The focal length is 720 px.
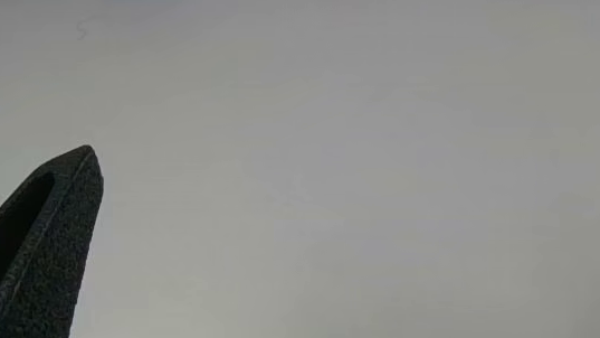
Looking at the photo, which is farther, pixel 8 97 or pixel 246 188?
pixel 8 97

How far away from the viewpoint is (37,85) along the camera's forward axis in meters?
0.40

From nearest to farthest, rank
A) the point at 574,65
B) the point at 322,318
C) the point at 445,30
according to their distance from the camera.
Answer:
the point at 322,318 < the point at 574,65 < the point at 445,30

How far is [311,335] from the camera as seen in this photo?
25.2cm

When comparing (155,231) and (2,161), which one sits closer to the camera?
(155,231)

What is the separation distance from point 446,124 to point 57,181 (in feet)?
0.79

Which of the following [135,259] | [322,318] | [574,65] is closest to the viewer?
[322,318]

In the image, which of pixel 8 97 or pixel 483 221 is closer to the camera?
pixel 483 221

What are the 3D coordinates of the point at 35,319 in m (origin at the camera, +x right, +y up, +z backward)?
(-0.034, -0.019, -0.094)

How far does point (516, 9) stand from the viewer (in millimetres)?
390

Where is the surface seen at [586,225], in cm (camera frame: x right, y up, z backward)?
(11.0, -2.2, -26.9)

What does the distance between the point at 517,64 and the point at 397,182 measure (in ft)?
0.33

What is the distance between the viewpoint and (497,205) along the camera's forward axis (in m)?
0.28

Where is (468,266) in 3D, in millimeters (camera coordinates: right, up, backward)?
(63, -36, -263)

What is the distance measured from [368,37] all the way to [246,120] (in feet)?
0.29

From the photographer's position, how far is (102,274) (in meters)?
0.29

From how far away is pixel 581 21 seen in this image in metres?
0.37

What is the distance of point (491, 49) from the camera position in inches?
14.33

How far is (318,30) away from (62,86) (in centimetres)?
14.3

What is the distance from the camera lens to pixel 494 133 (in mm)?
316

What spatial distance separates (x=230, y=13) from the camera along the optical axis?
16.96 inches

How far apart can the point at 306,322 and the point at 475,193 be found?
0.09 meters

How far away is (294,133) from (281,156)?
16 millimetres
